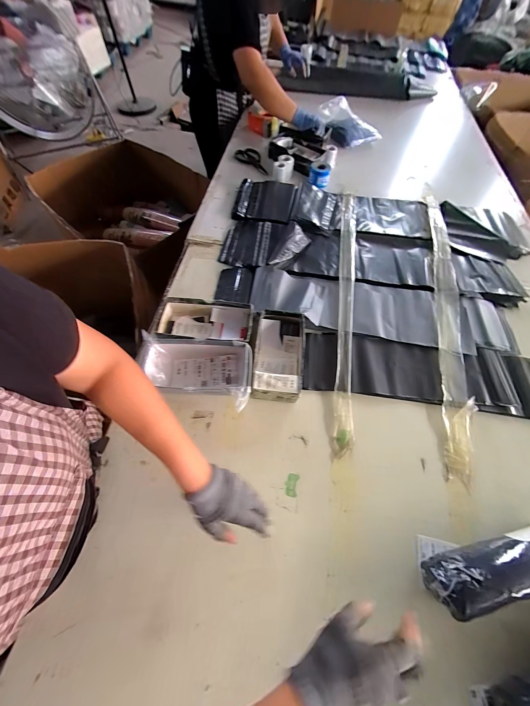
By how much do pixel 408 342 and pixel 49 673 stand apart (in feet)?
2.92

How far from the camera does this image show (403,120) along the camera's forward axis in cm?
101.0

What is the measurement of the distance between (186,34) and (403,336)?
1624mm

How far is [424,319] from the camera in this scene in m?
0.67

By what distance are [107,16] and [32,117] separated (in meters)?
0.68

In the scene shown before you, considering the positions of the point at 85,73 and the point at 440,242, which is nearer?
the point at 440,242

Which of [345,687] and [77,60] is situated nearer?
[345,687]

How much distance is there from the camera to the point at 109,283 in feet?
2.90

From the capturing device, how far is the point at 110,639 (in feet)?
1.26

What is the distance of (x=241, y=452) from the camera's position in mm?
529

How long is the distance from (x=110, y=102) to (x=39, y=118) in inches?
15.78

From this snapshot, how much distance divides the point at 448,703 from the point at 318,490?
32.2 cm

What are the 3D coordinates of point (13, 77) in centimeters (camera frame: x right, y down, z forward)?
(-111.9, -122.6, 110.3)

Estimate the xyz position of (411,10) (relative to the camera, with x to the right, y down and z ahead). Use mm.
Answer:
(767, -1791, 1295)

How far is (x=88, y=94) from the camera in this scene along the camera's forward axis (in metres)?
1.31

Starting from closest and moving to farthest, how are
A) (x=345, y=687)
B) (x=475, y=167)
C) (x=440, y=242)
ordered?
1. (x=345, y=687)
2. (x=440, y=242)
3. (x=475, y=167)

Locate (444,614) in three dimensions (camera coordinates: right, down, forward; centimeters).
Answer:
(29.7, 43.3, 41.1)

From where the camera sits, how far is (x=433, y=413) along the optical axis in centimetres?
57.0

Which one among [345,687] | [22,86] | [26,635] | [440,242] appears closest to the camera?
[345,687]

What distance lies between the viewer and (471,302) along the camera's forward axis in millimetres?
691

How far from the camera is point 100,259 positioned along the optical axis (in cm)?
85.0

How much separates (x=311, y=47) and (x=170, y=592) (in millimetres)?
1739

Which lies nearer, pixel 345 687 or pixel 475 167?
pixel 345 687
